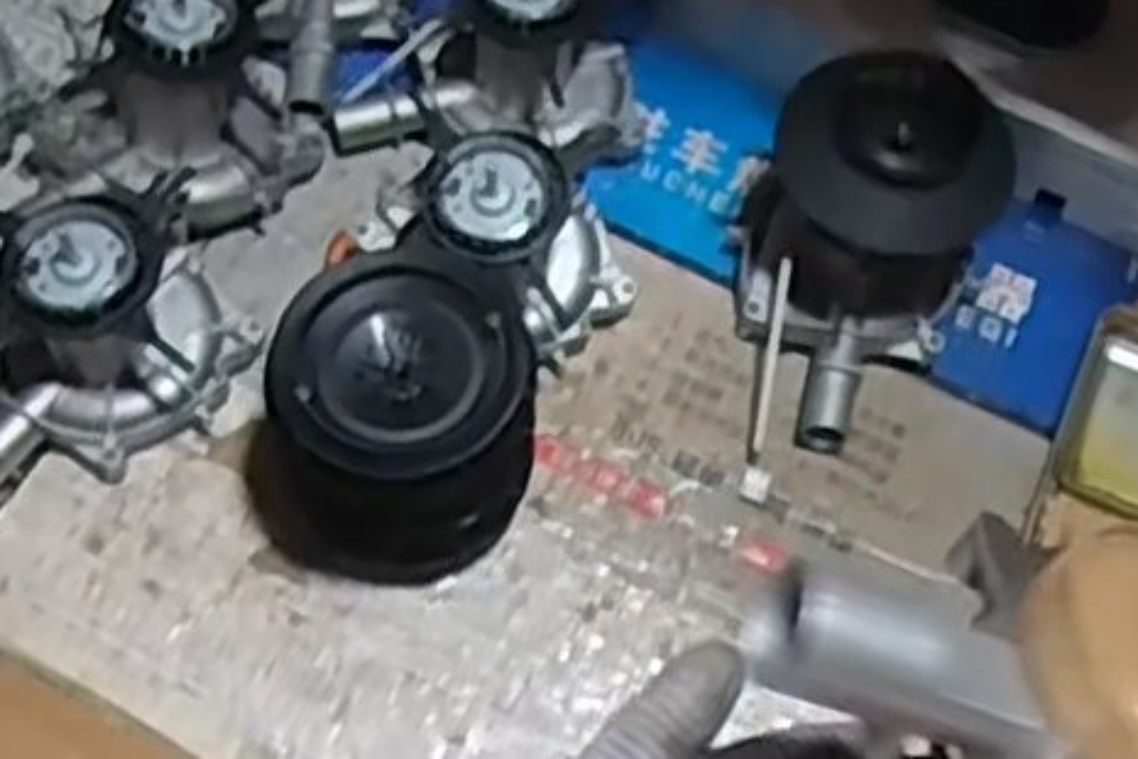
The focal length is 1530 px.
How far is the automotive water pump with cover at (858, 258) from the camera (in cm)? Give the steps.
Edge pixels: (961, 71), (747, 459)
Real size: about 20.5 cm
Apparent size = sqrt((961 - 747)^2 + (459 - 71)^2) = 443 px
Distance from the camera = focal length * real size / apparent size = 1530 * 20.5 / 443 = 70.8 cm
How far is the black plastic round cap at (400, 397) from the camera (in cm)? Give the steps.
Edge pixels: (400, 251), (400, 583)
Real size: about 14.3 cm
Apparent size = 583 - 251 = 332 px
Distance from the camera = focal length * real size / apparent size = 1530 * 14.3 / 332 = 65.9 cm
